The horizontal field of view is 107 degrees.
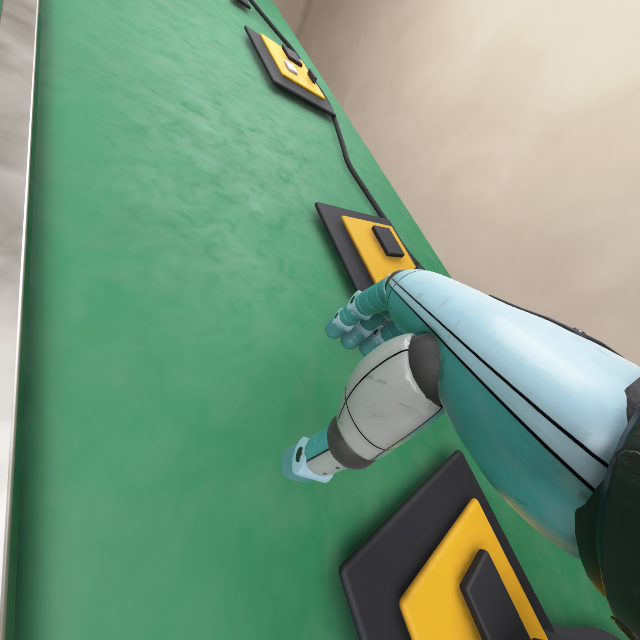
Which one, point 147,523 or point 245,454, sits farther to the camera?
point 245,454

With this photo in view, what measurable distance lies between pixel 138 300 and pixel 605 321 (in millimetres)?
1491

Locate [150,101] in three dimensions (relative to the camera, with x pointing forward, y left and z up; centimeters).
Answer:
(35.9, 26.1, 33.6)

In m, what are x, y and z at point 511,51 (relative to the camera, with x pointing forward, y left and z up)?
(1.067, -0.875, 1.226)

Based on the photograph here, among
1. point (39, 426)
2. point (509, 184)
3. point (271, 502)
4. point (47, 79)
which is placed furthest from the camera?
point (509, 184)

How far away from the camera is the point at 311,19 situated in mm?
2072

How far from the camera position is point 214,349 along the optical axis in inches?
9.21

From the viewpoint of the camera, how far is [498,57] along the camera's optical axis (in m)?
1.105

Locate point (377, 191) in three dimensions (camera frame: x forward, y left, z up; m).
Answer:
(0.663, -0.163, 0.365)

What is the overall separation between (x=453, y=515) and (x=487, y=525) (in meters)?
0.041

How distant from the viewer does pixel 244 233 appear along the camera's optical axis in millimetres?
329

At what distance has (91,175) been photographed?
255mm

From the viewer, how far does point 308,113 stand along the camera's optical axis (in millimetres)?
679

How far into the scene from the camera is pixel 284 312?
299 millimetres

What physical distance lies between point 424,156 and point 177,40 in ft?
4.531

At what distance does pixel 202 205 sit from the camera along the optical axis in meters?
0.314

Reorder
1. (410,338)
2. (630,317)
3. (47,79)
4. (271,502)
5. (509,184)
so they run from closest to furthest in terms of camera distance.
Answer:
(410,338) < (271,502) < (47,79) < (630,317) < (509,184)

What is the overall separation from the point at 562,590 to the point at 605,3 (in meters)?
1.767

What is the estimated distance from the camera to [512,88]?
107.7 cm

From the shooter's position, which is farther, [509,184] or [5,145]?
[509,184]

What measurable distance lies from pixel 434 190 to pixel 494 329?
5.465 ft

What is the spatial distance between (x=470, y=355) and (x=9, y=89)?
473 mm

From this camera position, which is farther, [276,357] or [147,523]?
[276,357]
